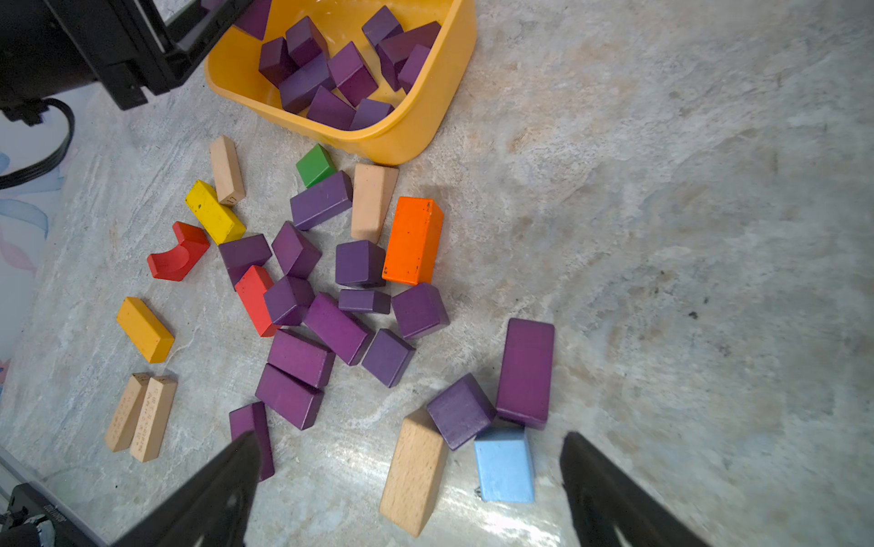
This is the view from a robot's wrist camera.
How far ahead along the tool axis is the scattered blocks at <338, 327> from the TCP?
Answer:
15.3 centimeters or so.
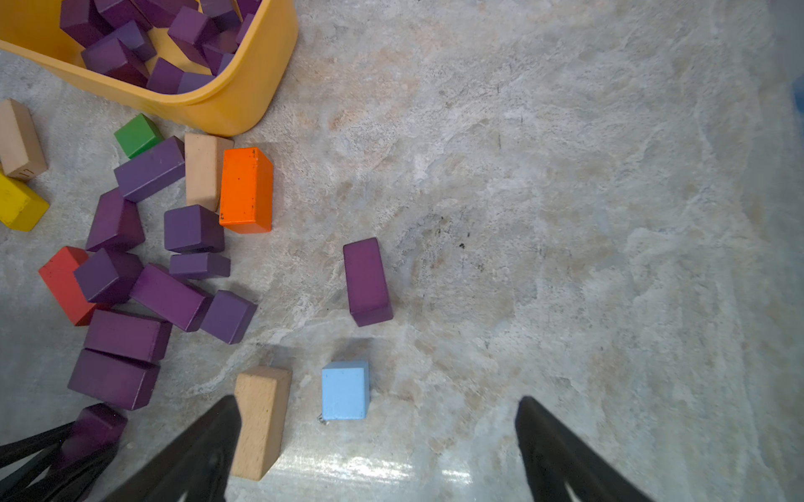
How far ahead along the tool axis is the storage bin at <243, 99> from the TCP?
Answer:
20.1 centimeters or so.
